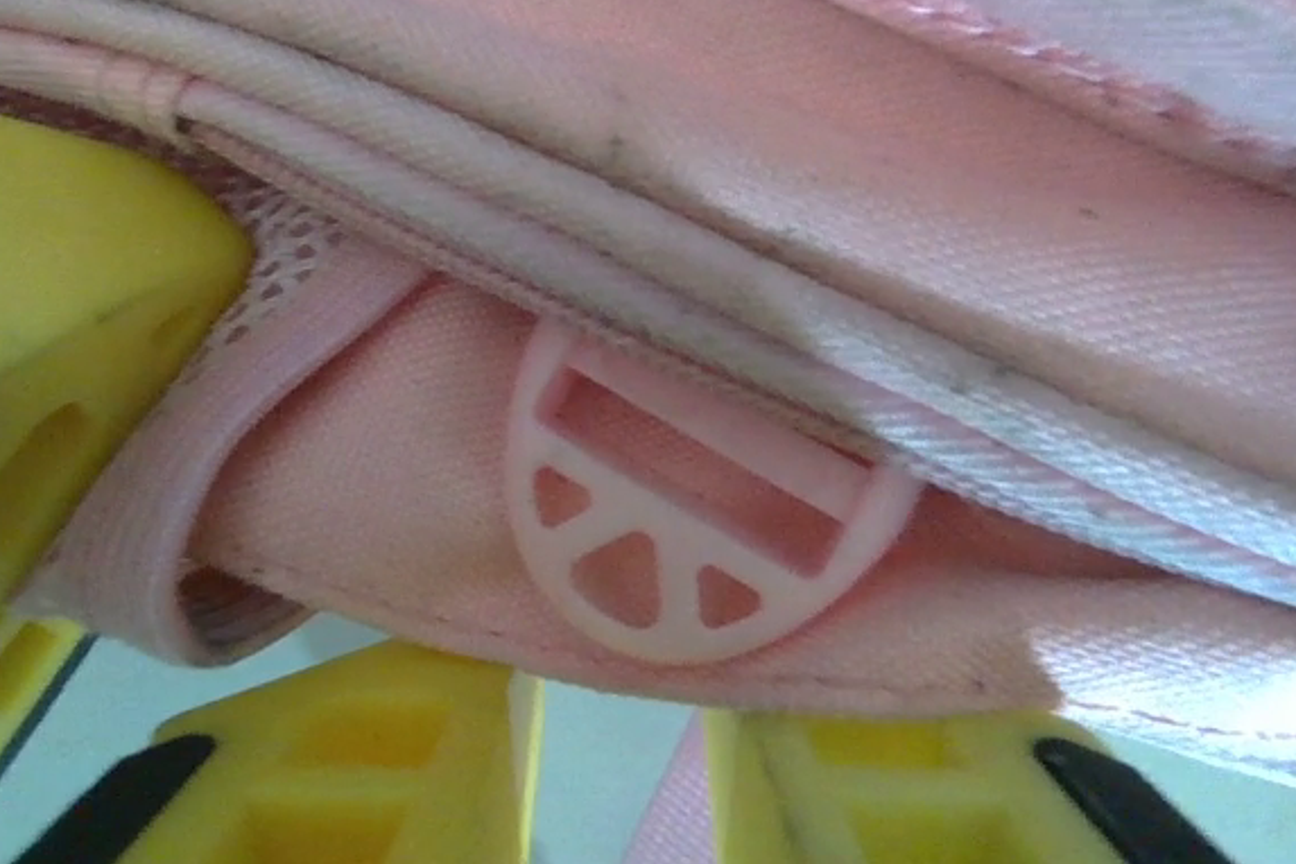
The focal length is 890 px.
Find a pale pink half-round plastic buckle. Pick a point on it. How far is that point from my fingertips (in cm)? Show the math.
Where the fingertips would meet: at (625, 648), depth ≈ 9.4 cm
Pale pink half-round plastic buckle: at (686, 523), depth ≈ 6.3 cm
Ahead = object depth - fingertip depth = 6.3 - 9.4 = -3.1 cm
Right of the fingertips ≈ 0.4 cm
Down from the fingertips ≈ -2.0 cm
Straight-line distance = sqrt(ahead^2 + right^2 + down^2) = sqrt((-3.1)^2 + 0.4^2 + (-2.0)^2) = 3.7 cm
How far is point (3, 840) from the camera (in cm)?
16.5
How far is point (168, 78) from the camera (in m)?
0.071
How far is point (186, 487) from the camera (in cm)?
7.0
